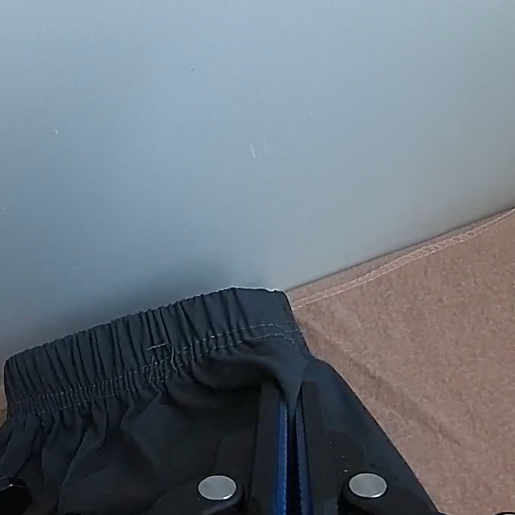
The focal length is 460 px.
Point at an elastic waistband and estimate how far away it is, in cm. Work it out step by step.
Location: (120, 356)
Edge pixels: (141, 311), (158, 381)
Size in pixels = √((158 − 141)² + (381 − 311)²) = 72 px
Actual size ≈ 3.0 cm
Distance = focal length × actual size ÷ size in pixels = 460 × 3.0 ÷ 72 = 19.2 cm
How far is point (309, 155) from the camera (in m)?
0.194
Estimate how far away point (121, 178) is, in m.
0.173
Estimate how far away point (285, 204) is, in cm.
20.9
